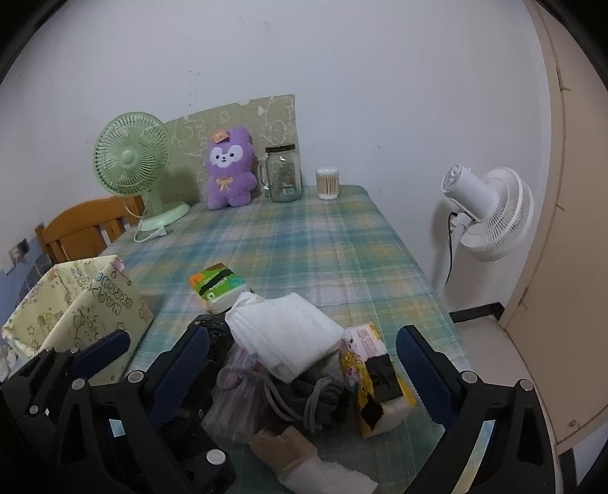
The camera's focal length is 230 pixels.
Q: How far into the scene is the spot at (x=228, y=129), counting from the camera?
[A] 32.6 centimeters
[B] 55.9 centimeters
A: B
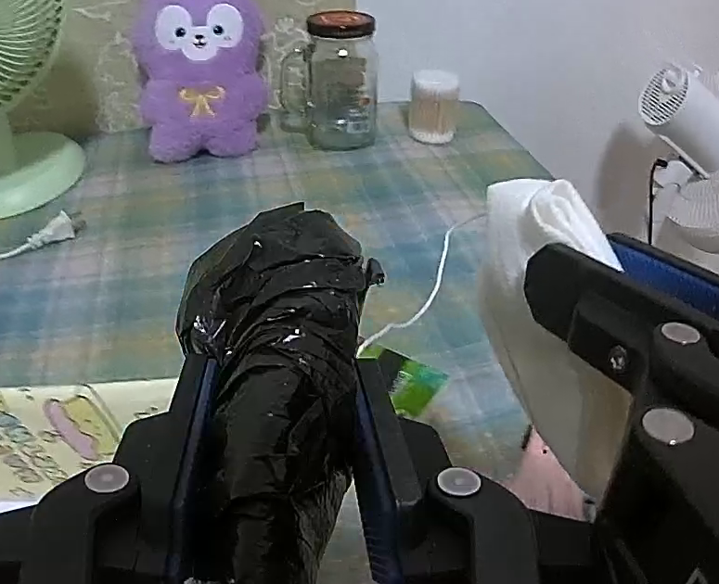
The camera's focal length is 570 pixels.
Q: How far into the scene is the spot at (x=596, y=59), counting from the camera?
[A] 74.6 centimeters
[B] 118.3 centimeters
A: A
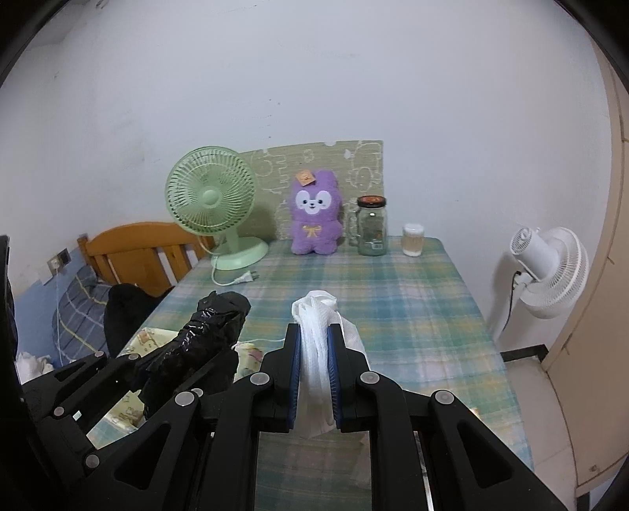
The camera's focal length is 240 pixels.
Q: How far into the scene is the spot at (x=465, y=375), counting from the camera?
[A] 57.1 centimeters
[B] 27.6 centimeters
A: B
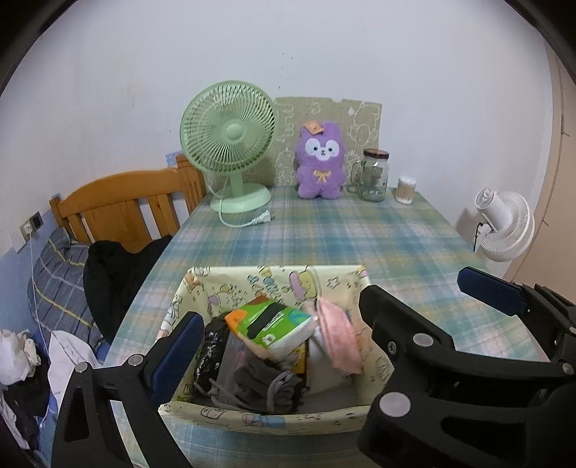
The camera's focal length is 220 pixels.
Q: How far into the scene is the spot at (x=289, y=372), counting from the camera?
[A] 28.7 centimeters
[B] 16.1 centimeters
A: B
